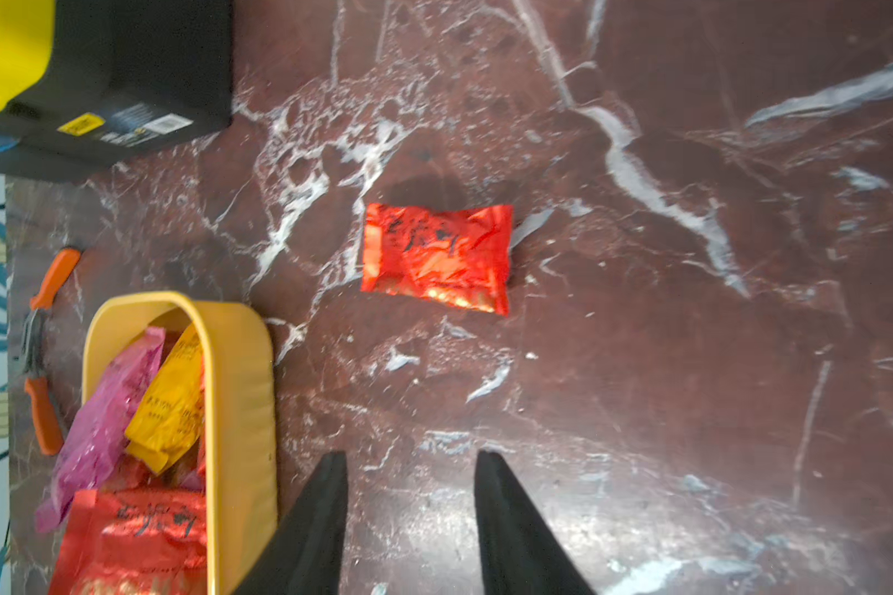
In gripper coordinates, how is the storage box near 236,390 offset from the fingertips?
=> Move the gripper 11.8 cm to the left, 10.0 cm down and 12.5 cm forward.
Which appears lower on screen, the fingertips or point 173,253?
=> The fingertips are lower in the photo.
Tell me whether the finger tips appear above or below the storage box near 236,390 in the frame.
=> The finger tips appear below the storage box near 236,390 in the frame.
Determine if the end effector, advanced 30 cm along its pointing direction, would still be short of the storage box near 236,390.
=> No.
